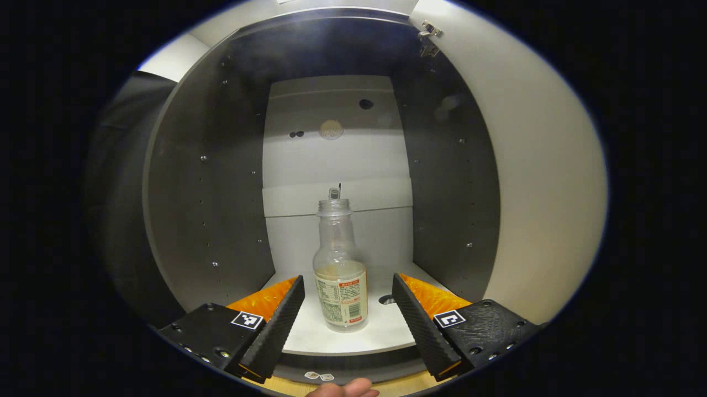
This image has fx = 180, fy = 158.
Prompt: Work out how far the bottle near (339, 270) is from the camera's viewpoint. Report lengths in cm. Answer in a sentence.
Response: Seen from the camera, the bottle near (339, 270) lies at a depth of 16.9 cm.

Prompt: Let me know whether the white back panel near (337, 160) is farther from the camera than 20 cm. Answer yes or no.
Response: yes

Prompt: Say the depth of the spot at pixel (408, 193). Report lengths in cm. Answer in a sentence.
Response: The camera sees the spot at pixel (408, 193) at a depth of 39.9 cm.

